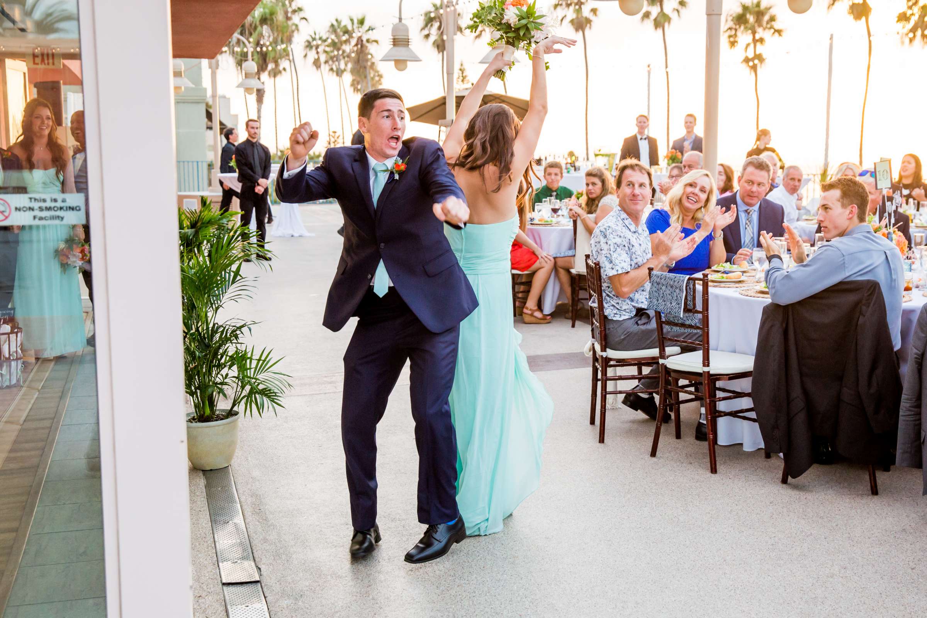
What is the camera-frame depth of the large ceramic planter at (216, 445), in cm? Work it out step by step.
Edges: (238, 414), (195, 467)
Actual size parallel to the image plane ≈ 32.4 cm
Apparent size = √((238 − 195)² + (467 − 414)²) = 68 px
Focal length ≈ 850 px
Depth = focal length × actual size ÷ apparent size = 850 × 32.4 ÷ 68 = 405.0 cm
